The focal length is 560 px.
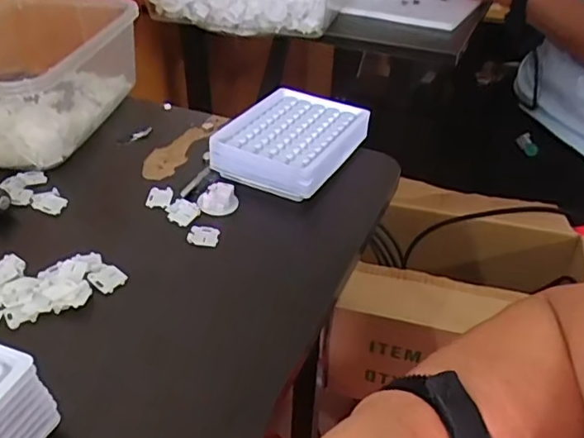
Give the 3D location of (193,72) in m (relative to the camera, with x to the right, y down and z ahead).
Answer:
(-0.161, -0.240, 0.916)

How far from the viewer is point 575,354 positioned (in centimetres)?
30.5

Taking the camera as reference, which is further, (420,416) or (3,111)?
(3,111)

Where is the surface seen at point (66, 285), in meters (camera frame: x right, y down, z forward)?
(-0.152, 0.045, 0.375)

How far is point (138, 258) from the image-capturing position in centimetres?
40.1

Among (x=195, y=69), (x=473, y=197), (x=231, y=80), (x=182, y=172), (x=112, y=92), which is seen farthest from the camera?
(x=231, y=80)

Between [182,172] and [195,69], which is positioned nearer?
[182,172]

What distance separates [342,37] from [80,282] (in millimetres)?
549

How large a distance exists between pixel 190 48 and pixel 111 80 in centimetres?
25.8

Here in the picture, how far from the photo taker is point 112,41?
62.2cm

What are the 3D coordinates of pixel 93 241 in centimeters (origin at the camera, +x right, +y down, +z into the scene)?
(-14.9, 1.7, 41.8)

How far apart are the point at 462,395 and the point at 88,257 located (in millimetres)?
268

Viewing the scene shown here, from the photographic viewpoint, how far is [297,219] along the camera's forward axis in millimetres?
471

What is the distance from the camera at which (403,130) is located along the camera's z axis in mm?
1020

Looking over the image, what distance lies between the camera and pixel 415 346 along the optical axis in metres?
0.604

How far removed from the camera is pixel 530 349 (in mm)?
304

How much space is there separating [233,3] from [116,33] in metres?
0.185

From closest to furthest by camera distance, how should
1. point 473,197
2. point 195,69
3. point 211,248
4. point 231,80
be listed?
point 211,248
point 473,197
point 195,69
point 231,80

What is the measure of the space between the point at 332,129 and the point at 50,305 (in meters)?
0.281

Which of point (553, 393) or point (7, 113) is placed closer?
point (553, 393)

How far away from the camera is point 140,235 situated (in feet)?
1.377

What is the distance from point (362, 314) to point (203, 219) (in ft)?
0.758

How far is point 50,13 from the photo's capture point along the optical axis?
0.619 meters
